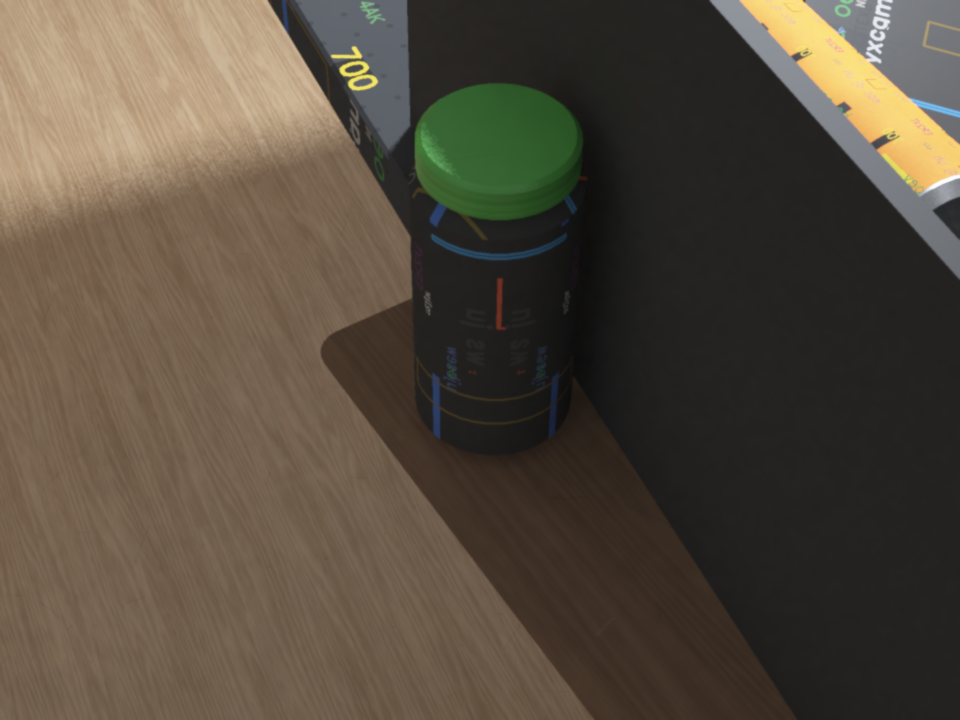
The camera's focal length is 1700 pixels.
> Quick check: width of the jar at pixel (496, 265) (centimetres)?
5.8 cm
